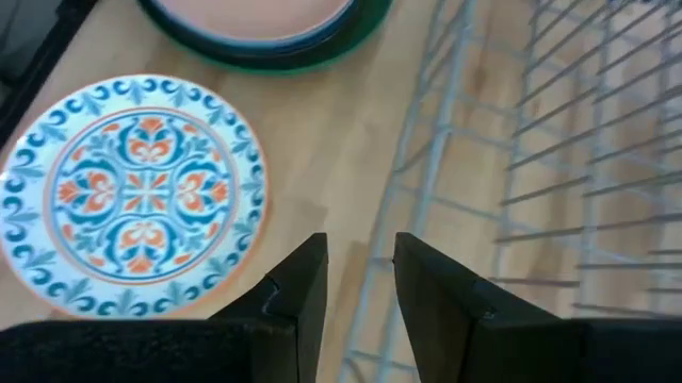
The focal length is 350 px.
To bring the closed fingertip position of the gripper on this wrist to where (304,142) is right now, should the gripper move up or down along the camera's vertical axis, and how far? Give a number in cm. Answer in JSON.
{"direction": "up", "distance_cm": 6.1}

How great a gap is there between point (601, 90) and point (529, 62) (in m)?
0.09

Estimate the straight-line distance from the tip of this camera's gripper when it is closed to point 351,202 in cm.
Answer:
20.8

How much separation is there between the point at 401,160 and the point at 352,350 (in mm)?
176

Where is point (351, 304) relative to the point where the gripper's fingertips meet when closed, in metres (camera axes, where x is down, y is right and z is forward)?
(0.082, -0.001, 0.188)

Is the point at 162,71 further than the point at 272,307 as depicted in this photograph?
Yes

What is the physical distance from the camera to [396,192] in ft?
1.07

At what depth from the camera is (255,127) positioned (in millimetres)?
320

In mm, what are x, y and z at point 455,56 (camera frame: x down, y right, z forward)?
(-140, 123, 367)

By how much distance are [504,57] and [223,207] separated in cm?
33.0

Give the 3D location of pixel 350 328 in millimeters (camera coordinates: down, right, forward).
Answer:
(119, 9, 293)

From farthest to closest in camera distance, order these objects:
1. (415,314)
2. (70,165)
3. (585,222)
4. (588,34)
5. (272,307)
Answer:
(588,34) > (585,222) > (70,165) > (415,314) > (272,307)

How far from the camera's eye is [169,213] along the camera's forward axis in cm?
28.8

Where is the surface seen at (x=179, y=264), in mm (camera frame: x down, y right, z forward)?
(62, -129, 279)

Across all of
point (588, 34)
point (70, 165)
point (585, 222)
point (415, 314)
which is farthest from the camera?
point (588, 34)

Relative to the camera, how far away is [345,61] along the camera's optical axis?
1.140 feet

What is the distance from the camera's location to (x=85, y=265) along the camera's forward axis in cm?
26.9

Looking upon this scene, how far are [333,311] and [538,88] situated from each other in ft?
1.03

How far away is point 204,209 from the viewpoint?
292 millimetres

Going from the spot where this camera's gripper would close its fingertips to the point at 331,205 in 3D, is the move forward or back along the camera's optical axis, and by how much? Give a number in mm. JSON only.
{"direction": "forward", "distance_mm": 205}

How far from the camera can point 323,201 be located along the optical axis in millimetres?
314

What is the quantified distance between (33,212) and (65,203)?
0.02 m

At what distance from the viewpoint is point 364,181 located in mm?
323

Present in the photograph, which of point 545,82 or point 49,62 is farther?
point 545,82

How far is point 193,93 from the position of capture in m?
0.30

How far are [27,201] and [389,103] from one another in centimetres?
31.8

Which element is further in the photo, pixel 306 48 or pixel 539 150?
pixel 539 150
